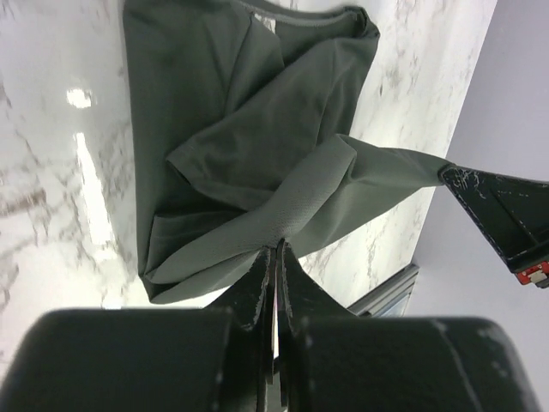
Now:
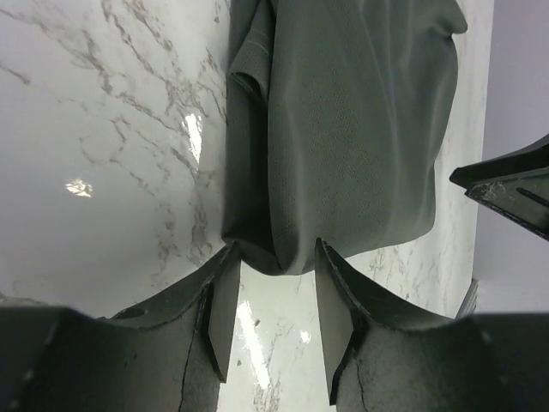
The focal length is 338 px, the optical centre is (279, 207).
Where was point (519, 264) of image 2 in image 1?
[460, 258]
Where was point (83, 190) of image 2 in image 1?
out of view
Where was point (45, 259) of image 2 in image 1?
out of view
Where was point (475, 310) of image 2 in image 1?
[409, 297]
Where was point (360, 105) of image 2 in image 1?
out of view
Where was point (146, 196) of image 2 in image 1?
out of view
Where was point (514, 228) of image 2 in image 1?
[465, 220]
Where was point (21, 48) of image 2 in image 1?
out of view
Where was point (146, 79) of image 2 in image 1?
out of view
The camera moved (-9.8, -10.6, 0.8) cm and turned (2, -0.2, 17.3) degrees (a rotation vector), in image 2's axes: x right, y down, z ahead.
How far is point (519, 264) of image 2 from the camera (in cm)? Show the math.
In image 1: (460, 258)
Lens distortion: small
Without the rotation = (460, 258) rotated by (-2, 0.2, -17.3) degrees = (471, 213)
Disparity in y = 213 - 264 = -51 px
Pixels from centre = 213 - 207 = 6 px
Depth = (focal length * move down - pixels from centre * move ahead) / disparity = (338 * (-10.6) - 6 * 0.8) / (-51) = (-3582.8 - 4.8) / (-51) = -3587.6 / (-51) = 70.3 cm
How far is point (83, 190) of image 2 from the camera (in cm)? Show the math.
In image 1: out of view, so can't triangulate
Estimated depth: about 11.0 cm
